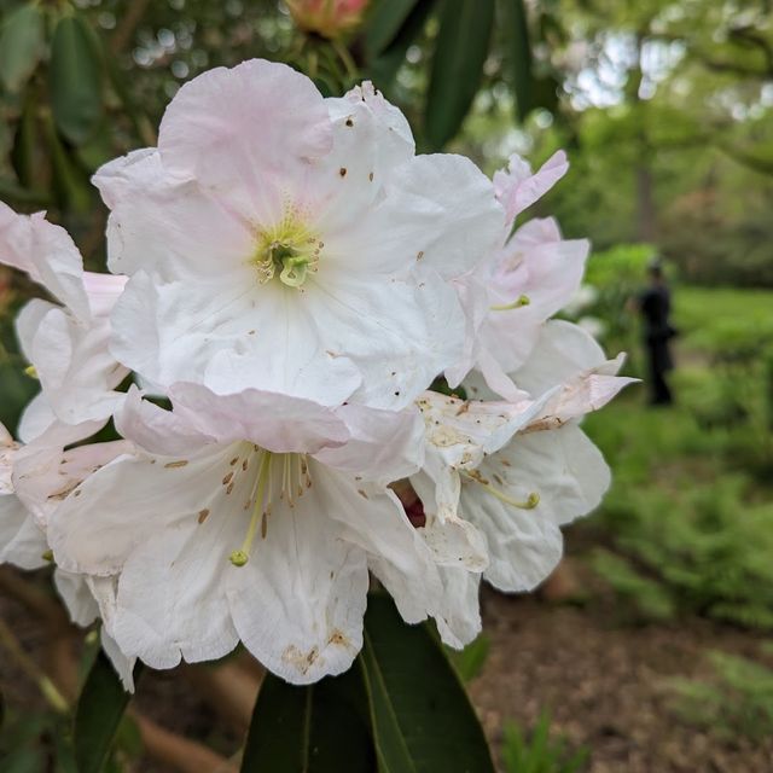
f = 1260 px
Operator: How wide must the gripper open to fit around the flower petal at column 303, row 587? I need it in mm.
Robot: roughly 30 millimeters
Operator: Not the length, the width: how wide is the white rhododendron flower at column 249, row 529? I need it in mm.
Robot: roughly 77 millimeters
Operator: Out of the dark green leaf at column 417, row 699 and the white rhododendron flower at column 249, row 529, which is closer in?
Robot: the white rhododendron flower
